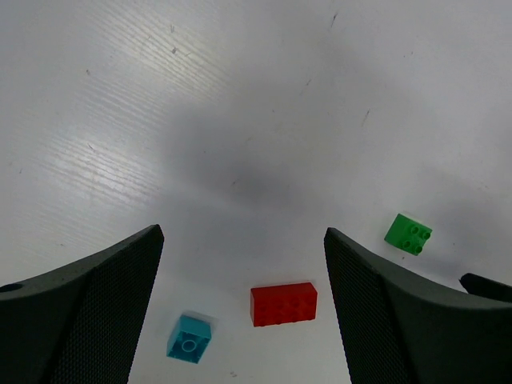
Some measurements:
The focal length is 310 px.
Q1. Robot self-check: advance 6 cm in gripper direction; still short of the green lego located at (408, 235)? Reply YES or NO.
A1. YES

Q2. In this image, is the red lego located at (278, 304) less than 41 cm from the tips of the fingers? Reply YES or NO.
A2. YES

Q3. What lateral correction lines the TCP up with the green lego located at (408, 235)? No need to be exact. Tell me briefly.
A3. 16 cm to the right, approximately.

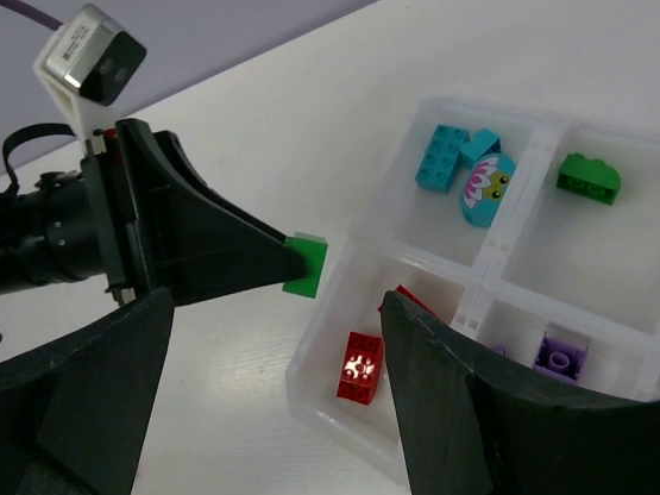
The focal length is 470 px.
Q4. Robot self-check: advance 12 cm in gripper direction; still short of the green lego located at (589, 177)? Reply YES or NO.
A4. YES

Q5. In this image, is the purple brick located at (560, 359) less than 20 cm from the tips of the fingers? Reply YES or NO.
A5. NO

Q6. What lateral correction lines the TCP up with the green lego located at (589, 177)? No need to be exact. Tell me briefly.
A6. 25 cm to the right, approximately.

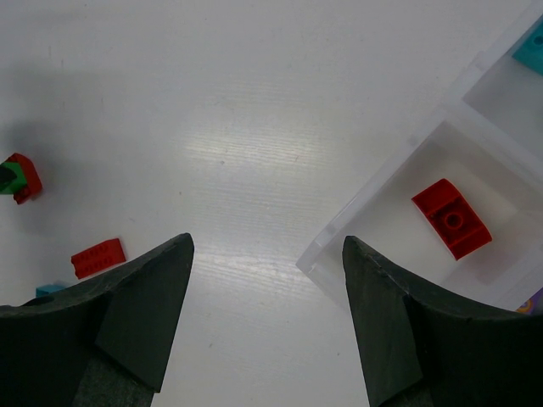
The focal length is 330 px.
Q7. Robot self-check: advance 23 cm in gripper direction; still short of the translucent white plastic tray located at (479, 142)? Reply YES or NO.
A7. NO

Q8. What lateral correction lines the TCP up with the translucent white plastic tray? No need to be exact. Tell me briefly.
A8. 14 cm to the right, approximately.

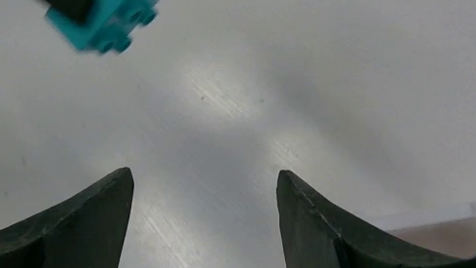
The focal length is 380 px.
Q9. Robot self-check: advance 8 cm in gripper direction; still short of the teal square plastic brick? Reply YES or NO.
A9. NO

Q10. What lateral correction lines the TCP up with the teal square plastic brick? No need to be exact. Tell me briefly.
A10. 3 cm to the left, approximately.

